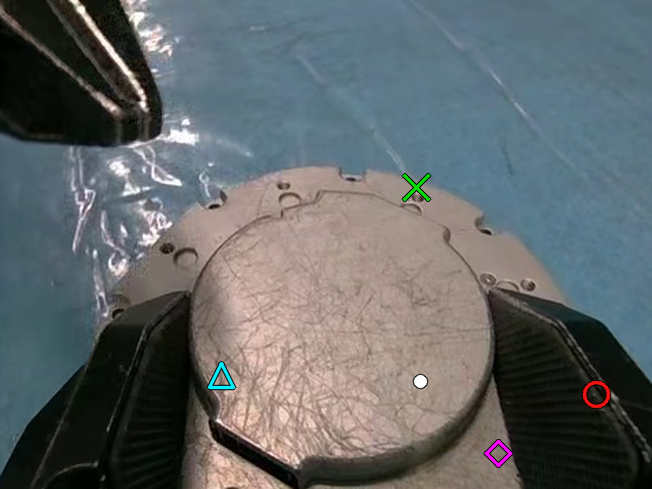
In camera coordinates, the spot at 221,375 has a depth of 86 mm.
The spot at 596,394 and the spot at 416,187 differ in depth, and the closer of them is the spot at 596,394.
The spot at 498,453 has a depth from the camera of 87 mm.
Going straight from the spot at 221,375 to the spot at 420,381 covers 32 mm.
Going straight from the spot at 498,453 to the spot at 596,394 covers 23 mm.
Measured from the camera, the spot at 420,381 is 87 mm away.
